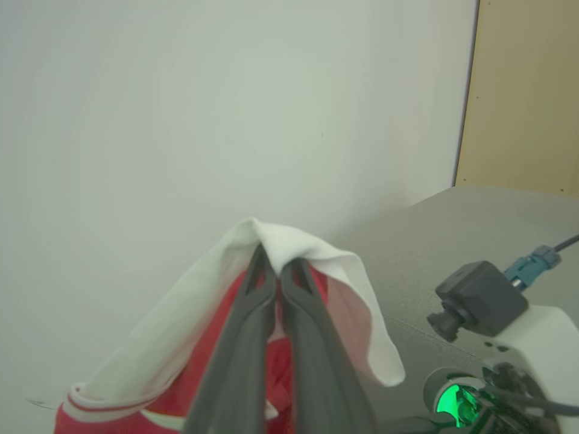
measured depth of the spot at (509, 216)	83.1 cm
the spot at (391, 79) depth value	115.5 cm
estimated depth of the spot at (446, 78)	149.2 cm
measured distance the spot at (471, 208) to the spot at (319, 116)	53.5 cm
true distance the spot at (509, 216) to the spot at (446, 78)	98.8 cm
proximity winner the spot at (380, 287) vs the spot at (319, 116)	the spot at (380, 287)
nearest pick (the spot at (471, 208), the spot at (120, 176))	the spot at (120, 176)
